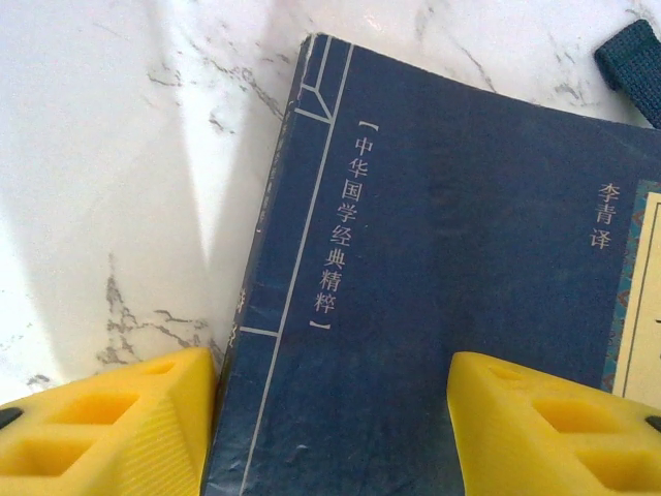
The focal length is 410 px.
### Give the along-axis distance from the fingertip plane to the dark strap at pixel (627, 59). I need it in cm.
about 7.6 centimeters

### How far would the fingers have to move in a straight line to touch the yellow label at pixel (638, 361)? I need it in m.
about 0.075 meters

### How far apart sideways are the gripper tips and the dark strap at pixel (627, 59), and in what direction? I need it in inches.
right: 3.7 inches

